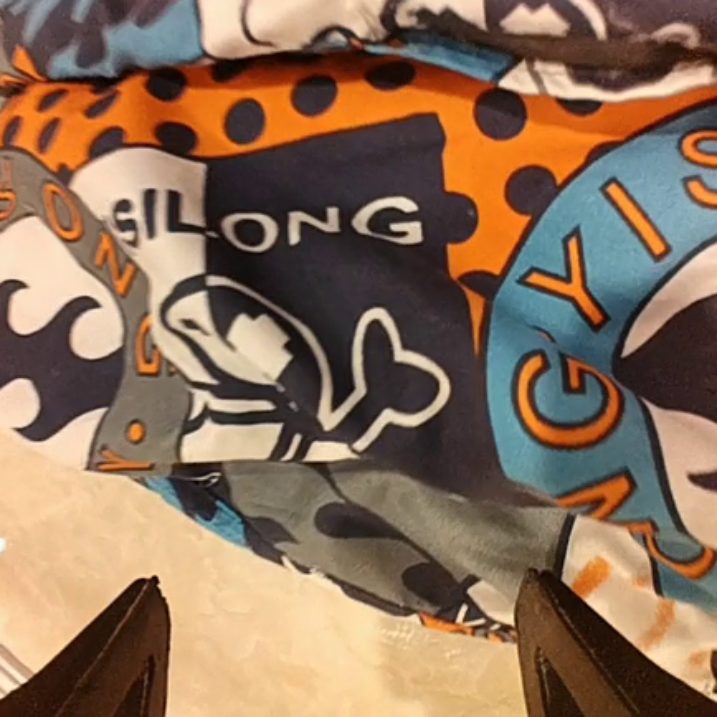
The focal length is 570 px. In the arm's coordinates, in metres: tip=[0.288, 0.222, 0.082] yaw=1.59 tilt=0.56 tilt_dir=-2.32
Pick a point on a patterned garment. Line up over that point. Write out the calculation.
Patterned garment: at (430, 253)
Going straight down, the gripper lands at: (429, 500)
Error right in the image ≈ 0.005 m
Error up in the image ≈ 0.065 m
Image right, in the arm's axes = (cos(yaw), sin(yaw)) = (cos(1.59), sin(1.59)) = (-0.019, 1.000)
Image up, in the arm's axes = (-sin(yaw), cos(yaw)) = (-1.000, -0.019)
Move = error right × image right + error up × image up = 0.005 × (-0.019, 1.000) + 0.065 × (-1.000, -0.019) = (-0.065, 0.004) m
Target = tip + move = (0.288, 0.222) + (-0.065, 0.004) = (0.223, 0.226) m
Length of the move = √((-0.065)² + 0.004²) = 0.065 m
Lined up before moving (within 0.02 m)? 0.065 ≥ 0.02, so no
